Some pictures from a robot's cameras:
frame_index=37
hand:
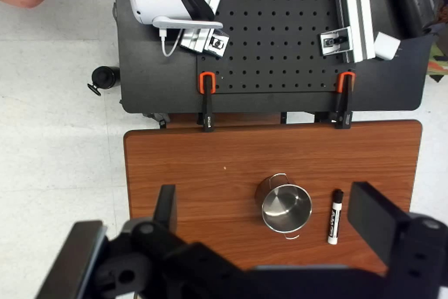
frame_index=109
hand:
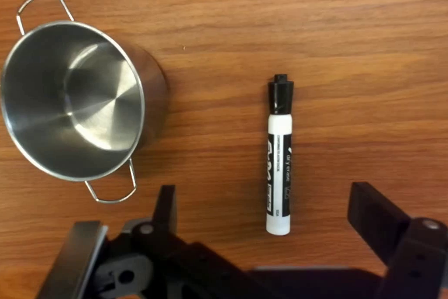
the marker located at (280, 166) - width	0.019 metres
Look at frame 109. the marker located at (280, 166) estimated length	0.133 metres
